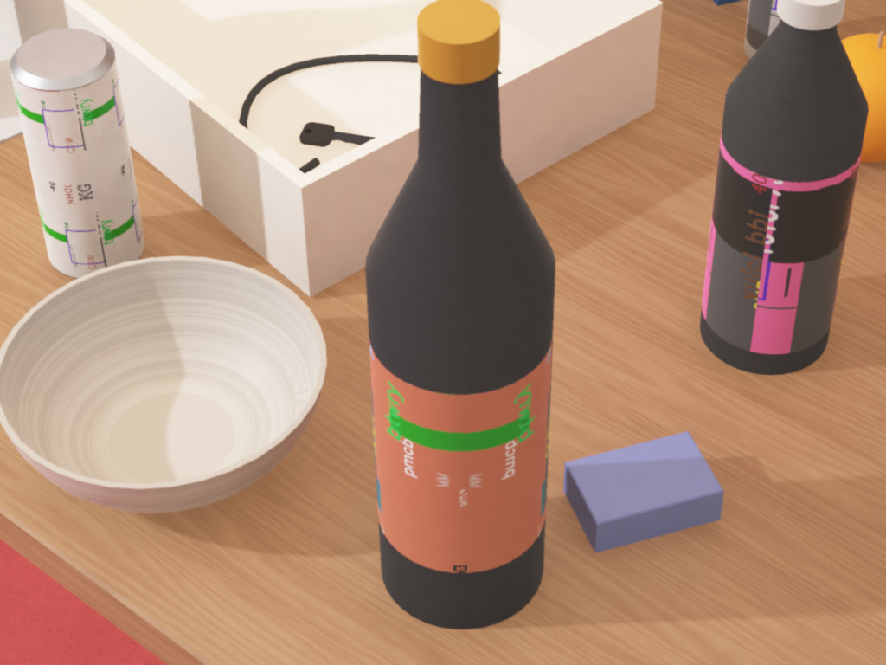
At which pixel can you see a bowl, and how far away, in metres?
(162, 382), 0.958 metres

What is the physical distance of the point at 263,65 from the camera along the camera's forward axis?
116.2 centimetres

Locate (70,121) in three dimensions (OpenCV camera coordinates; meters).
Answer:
(-0.188, -0.106, 0.946)

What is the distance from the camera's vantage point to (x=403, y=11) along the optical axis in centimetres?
120.4

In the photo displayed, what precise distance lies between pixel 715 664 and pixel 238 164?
1.224ft

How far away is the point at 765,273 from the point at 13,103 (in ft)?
1.599

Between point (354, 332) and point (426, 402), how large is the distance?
0.804 feet

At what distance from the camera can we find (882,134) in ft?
3.451

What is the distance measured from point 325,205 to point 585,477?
20.8 cm

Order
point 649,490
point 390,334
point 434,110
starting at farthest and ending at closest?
point 649,490, point 390,334, point 434,110

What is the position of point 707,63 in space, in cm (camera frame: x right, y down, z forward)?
(16.5, -16.7, 116.7)

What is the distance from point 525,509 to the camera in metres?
0.809

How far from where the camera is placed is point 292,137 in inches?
43.64

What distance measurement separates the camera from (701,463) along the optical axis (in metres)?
0.891

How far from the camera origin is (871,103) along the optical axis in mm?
1045

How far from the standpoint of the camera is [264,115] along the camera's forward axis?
1124mm

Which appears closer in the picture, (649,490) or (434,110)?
(434,110)

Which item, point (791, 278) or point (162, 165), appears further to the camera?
point (162, 165)
